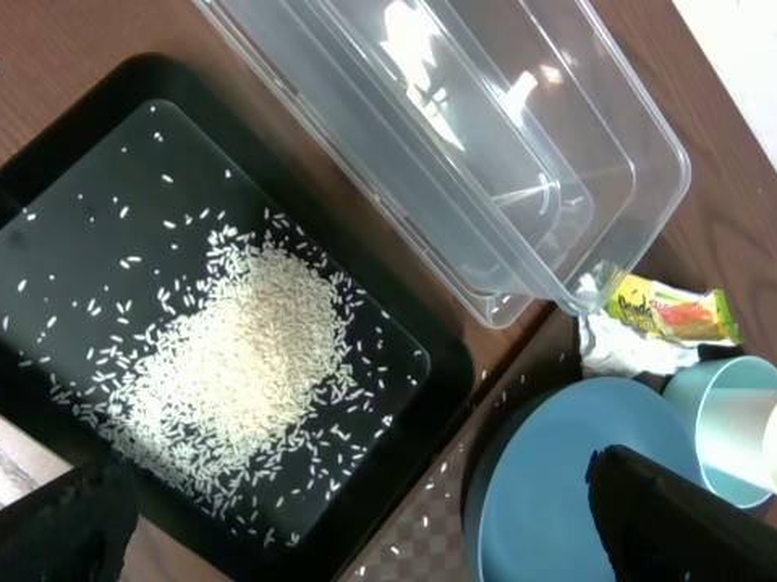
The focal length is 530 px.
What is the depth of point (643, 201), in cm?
33.4
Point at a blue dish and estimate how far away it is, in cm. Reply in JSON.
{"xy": [533, 539], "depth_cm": 39.1}
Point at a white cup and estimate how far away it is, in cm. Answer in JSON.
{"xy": [763, 430], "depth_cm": 36.1}
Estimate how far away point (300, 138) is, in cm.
33.2
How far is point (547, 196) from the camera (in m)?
0.400
